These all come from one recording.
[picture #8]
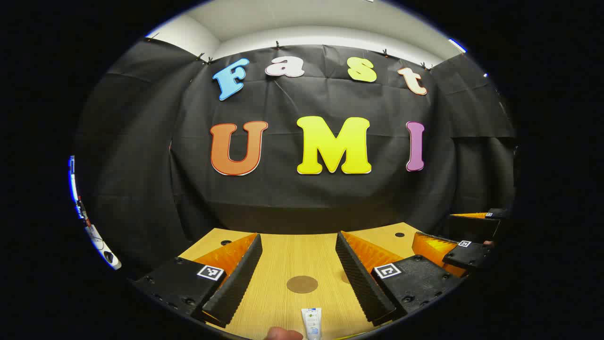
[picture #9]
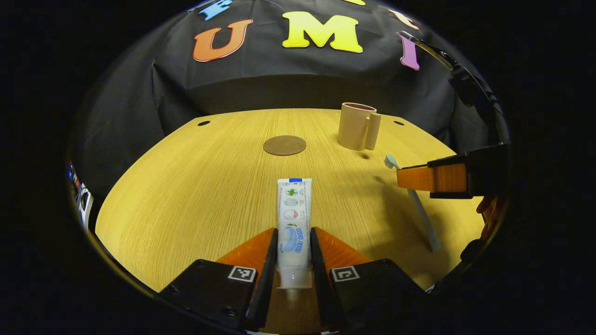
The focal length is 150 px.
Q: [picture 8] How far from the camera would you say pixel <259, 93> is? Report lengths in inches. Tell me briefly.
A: Looking through the camera, pixel <259, 93> is about 25.9 inches away.
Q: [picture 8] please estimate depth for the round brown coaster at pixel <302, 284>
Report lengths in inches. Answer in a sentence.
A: The camera is separated from the round brown coaster at pixel <302, 284> by 12.7 inches.
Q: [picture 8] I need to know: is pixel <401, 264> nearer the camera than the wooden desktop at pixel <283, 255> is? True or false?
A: True
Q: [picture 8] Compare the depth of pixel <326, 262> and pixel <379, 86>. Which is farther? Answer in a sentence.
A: Of pixel <326, 262> and pixel <379, 86>, the more remote from the camera is pixel <379, 86>.
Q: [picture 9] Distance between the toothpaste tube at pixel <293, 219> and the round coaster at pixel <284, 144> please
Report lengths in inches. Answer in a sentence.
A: Between the toothpaste tube at pixel <293, 219> and the round coaster at pixel <284, 144>, the distance is 8.2 inches.
